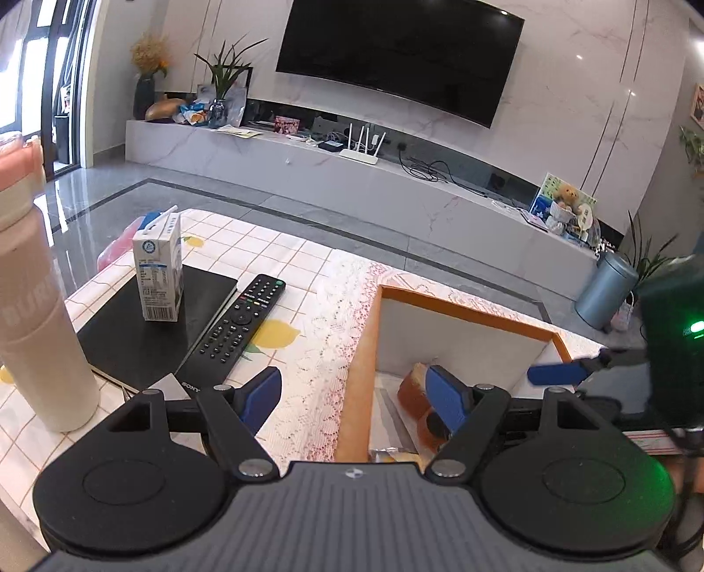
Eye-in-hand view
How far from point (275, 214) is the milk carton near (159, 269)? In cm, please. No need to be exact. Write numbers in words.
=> one hundred thirty-one centimetres
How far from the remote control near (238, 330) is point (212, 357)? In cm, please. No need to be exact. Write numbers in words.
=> five centimetres
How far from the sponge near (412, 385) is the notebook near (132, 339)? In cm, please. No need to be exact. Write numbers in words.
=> thirty centimetres
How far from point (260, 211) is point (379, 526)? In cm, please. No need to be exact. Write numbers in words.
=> one hundred sixty-one centimetres
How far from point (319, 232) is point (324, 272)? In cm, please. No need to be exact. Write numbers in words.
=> one hundred two centimetres
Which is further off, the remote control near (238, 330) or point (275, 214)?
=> point (275, 214)
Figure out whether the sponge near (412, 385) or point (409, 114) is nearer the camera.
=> the sponge near (412, 385)
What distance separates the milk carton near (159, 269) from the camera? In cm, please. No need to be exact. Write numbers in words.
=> thirty centimetres
